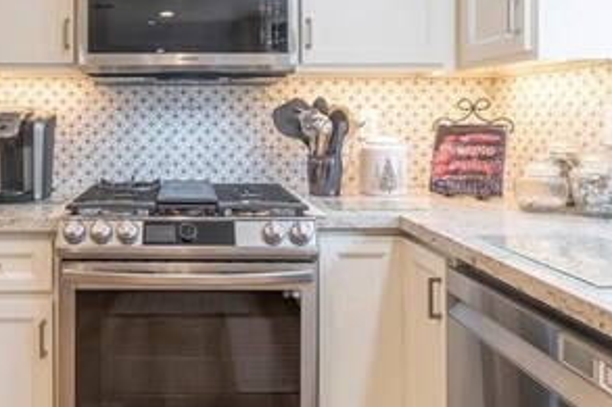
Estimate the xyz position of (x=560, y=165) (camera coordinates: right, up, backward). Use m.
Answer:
(0.81, 0.14, -2.23)

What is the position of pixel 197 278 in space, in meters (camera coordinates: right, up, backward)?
(-0.33, -0.22, -1.84)

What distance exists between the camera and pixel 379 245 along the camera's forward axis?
203 centimetres

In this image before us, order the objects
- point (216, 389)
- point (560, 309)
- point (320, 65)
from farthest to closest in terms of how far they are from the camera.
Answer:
point (320, 65)
point (216, 389)
point (560, 309)

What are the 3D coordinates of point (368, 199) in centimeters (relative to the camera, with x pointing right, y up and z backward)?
(21, 3, -237)

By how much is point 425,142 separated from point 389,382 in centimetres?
104

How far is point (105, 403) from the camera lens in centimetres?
186

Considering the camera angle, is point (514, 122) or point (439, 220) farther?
point (514, 122)

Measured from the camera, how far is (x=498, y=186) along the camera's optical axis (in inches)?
99.6

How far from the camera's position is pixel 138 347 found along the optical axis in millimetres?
1854

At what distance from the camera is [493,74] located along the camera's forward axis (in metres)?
2.65

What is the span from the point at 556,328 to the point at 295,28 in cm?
134

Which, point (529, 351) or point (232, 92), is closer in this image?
point (529, 351)

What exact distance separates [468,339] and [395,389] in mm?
505

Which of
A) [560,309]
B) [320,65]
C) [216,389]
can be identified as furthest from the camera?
[320,65]

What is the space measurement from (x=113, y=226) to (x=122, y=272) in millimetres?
138

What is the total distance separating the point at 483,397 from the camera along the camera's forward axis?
1.60 m

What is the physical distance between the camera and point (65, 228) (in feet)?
5.81

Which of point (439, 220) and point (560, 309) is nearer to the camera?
point (560, 309)

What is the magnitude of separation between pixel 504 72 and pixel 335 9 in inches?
29.0

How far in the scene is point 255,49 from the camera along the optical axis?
6.97ft

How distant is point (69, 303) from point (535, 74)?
1904 mm

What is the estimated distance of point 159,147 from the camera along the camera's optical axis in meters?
2.47
